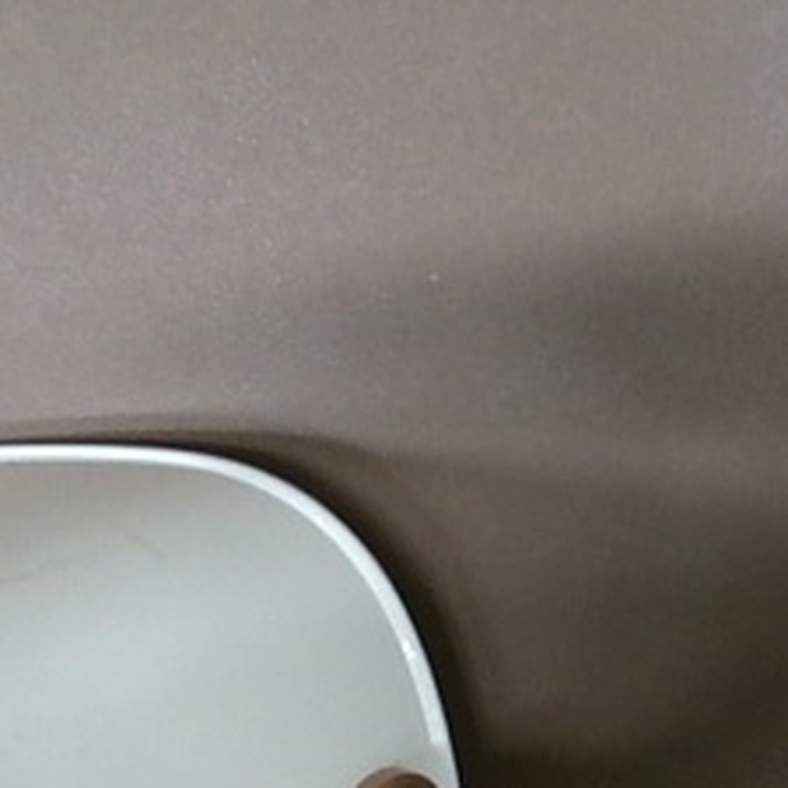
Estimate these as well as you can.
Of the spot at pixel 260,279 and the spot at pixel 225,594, the spot at pixel 260,279 is lower.
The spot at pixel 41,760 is 9.4 centimetres above the tabletop.
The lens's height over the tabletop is 21.0 centimetres.
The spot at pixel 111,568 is 5.7 centimetres above the tabletop.
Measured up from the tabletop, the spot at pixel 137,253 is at 0.0 centimetres.
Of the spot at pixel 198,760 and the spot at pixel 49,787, the spot at pixel 198,760 is lower.
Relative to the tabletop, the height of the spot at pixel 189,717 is 7.0 centimetres.
